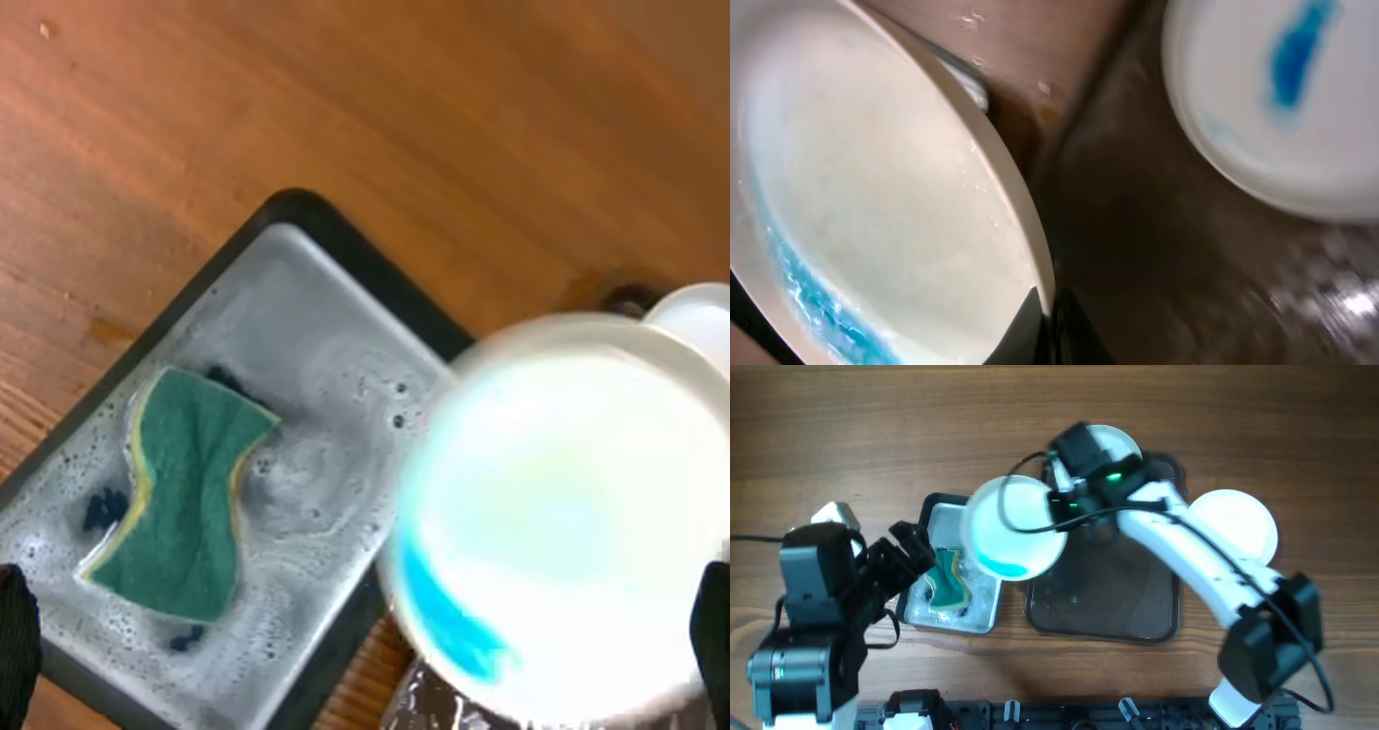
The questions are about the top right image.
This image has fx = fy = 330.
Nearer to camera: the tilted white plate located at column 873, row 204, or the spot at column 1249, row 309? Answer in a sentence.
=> The tilted white plate located at column 873, row 204 is in front.
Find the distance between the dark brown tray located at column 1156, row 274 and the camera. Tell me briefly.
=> About 8.8 inches from the camera.
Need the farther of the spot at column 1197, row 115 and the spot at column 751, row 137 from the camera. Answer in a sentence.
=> The spot at column 1197, row 115 is the farther one.
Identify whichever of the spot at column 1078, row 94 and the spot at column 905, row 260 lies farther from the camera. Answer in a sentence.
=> The spot at column 1078, row 94, it's more distant.
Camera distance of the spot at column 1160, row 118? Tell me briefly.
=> Estimated at 8.5 inches.
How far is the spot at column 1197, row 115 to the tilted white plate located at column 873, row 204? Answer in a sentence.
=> It's about 7.5 inches.
